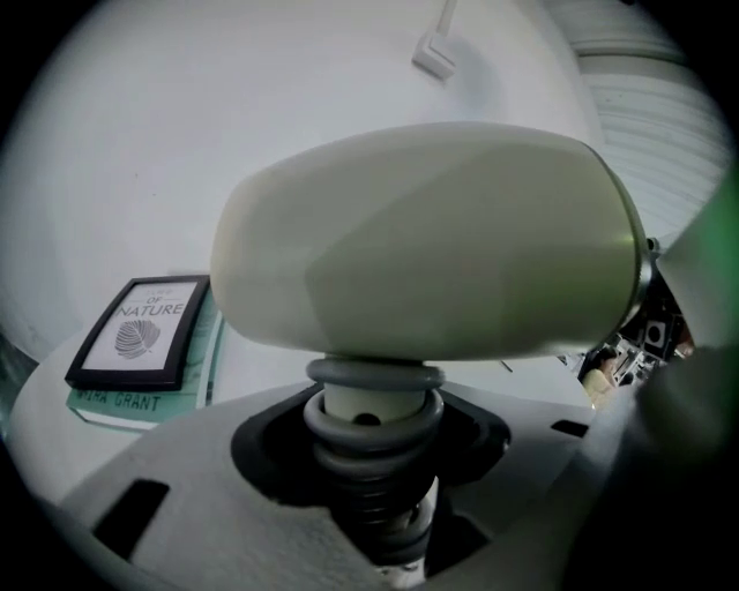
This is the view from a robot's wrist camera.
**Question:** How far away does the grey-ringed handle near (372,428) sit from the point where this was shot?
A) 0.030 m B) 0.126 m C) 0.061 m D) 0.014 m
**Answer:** C

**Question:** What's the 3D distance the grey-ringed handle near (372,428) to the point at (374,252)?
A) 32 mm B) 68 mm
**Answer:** B

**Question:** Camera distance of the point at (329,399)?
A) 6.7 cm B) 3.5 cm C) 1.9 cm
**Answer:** A

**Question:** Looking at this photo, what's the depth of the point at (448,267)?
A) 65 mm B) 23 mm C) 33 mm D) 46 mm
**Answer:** D

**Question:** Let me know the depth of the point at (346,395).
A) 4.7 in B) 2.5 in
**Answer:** B

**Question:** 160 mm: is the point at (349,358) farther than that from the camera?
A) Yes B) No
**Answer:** B

